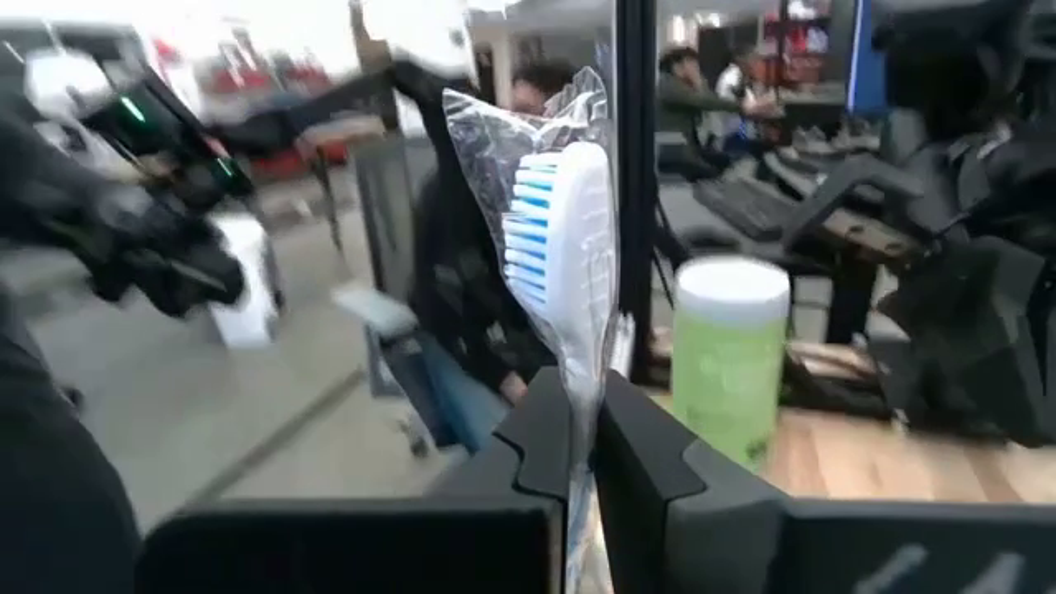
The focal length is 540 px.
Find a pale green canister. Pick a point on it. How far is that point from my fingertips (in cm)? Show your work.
Where the fingertips would meet: at (580, 390), depth ≈ 10.9 cm
Pale green canister: at (735, 289), depth ≈ 50.6 cm
Ahead = object depth - fingertip depth = 50.6 - 10.9 = 39.7 cm
Right of the fingertips ≈ 18.5 cm
Down from the fingertips ≈ -2.8 cm
Total distance = sqrt(ahead^2 + right^2 + down^2) = sqrt(39.7^2 + 18.5^2 + (-2.8)^2) = 43.9 cm
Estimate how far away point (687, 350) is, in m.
0.534
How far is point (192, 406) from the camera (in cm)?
230.0
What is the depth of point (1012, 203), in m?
0.238
